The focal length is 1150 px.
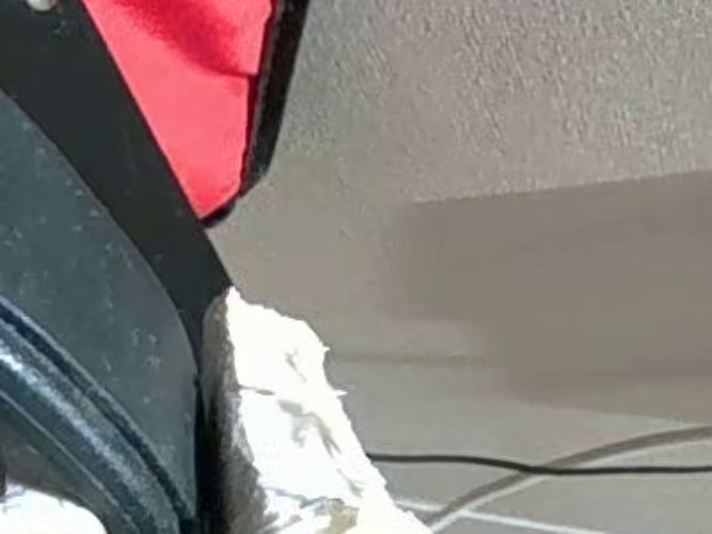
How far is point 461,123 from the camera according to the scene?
371 millimetres

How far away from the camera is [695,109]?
1.151ft

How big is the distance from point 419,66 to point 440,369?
203 millimetres

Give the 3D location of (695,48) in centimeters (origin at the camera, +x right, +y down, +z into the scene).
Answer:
(8.2, -5.4, 33.0)

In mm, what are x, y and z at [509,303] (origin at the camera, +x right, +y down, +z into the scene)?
(55, 15, 462)

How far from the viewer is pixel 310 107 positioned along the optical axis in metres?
0.38

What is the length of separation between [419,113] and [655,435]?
238 millimetres

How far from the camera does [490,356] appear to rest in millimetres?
504

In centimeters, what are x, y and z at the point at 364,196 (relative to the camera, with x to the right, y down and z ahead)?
(0.0, -2.4, 41.5)

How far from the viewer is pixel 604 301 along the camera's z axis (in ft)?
1.48

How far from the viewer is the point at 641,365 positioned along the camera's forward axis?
1.604 feet

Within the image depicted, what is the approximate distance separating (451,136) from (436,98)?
1.8 cm

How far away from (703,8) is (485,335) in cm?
19.6

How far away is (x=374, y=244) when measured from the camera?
44.2 centimetres

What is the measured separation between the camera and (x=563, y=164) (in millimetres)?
382

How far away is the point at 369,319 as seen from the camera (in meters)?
0.49
